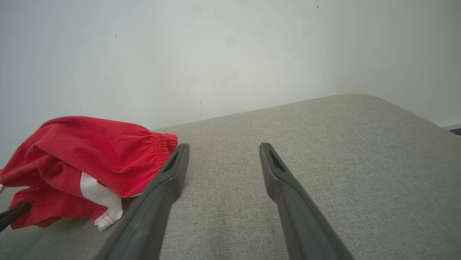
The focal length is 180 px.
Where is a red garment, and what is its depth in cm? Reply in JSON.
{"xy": [109, 149], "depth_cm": 20.6}
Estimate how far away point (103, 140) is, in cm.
20.6
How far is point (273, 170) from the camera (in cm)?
8.7
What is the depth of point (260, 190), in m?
0.212
